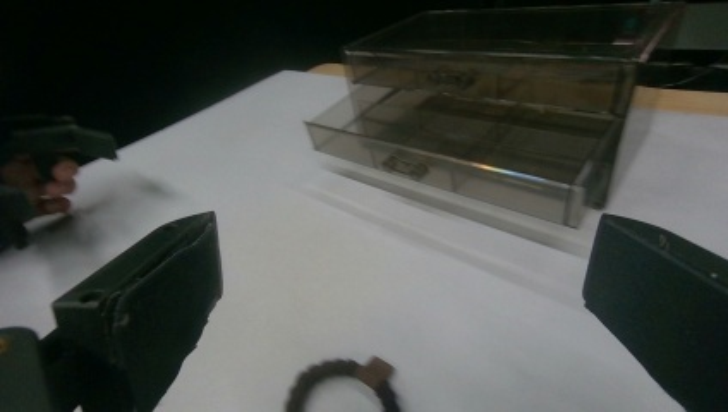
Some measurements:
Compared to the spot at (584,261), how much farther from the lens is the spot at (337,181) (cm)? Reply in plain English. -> Just about 12.9 centimetres.
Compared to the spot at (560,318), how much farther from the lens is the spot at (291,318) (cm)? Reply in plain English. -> Just about 3.7 centimetres.
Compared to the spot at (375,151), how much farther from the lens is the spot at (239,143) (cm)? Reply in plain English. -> Just about 18.9 centimetres.
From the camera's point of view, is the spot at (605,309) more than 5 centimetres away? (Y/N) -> Y
